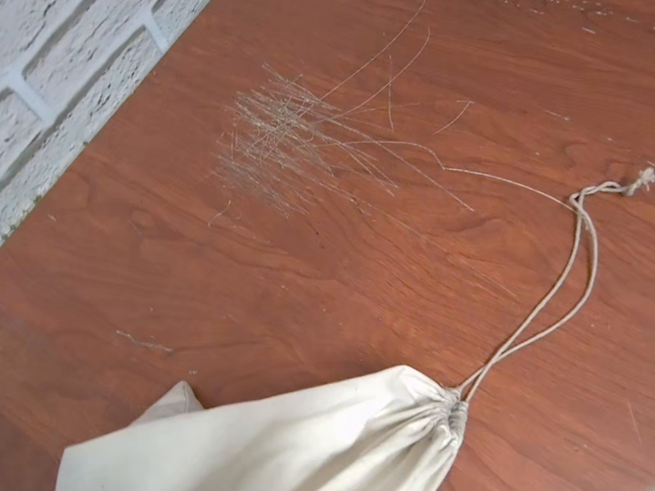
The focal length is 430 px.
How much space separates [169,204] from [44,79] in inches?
6.16

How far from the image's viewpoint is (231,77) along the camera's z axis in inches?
17.61

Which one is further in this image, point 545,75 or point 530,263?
point 545,75

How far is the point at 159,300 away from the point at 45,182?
193mm

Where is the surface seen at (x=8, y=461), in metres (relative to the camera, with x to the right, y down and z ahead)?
(-0.234, 0.150, 0.310)

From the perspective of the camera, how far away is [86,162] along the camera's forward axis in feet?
1.422

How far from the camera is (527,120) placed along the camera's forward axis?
362 mm

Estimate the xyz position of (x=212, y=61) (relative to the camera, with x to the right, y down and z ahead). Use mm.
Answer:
(-114, -168, 462)

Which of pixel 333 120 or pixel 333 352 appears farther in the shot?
pixel 333 120

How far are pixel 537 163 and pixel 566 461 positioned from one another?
0.208m

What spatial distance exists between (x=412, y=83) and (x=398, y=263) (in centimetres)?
16.8

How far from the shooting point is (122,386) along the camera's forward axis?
321 mm

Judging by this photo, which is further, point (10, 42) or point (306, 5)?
point (306, 5)

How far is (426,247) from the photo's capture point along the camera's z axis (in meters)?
0.326

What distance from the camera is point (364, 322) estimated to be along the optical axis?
0.308 metres

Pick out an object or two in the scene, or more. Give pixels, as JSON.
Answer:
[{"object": "bag", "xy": [273, 476]}]

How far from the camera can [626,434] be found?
0.799 ft

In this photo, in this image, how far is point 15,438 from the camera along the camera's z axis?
0.317 metres
